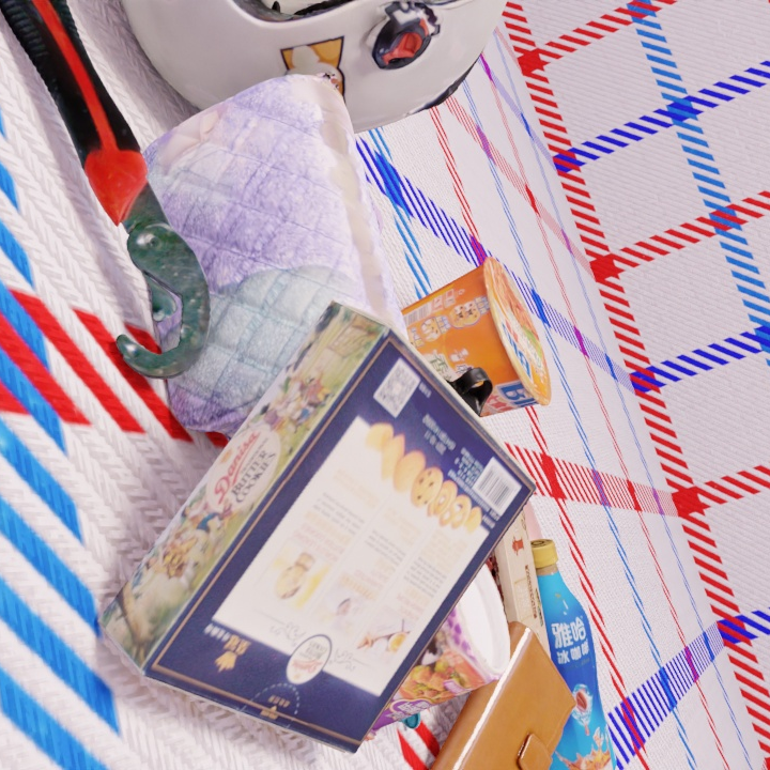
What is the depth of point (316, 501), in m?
0.465
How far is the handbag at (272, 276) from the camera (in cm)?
56.2
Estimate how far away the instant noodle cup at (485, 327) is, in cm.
93.7
